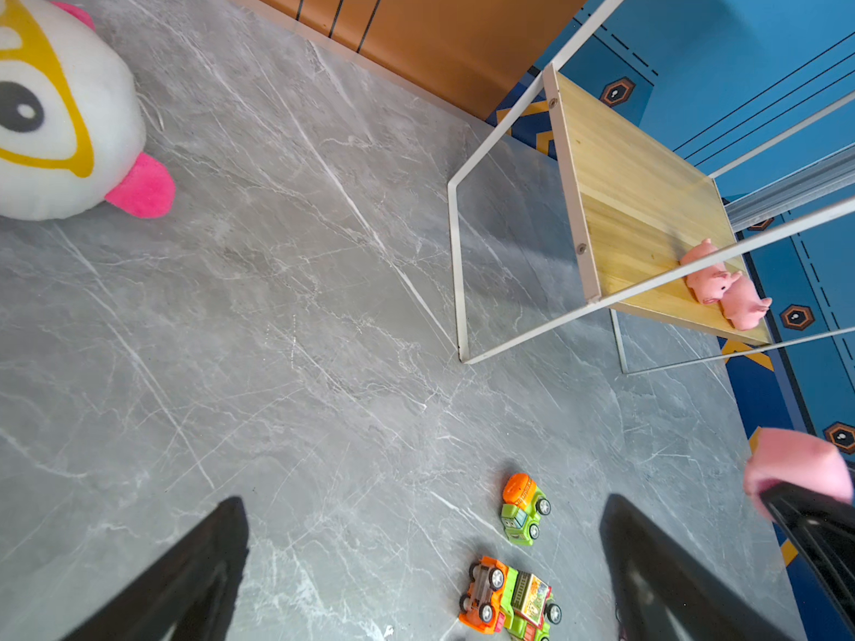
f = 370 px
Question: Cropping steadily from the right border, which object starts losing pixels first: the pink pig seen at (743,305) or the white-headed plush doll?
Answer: the pink pig

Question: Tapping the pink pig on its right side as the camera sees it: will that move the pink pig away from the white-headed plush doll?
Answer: no

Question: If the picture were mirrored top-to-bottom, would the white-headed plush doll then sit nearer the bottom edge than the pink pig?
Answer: yes

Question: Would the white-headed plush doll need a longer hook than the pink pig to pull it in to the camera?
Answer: no

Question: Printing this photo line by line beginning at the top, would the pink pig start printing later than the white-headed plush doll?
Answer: yes

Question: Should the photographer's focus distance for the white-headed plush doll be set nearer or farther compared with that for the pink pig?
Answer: nearer

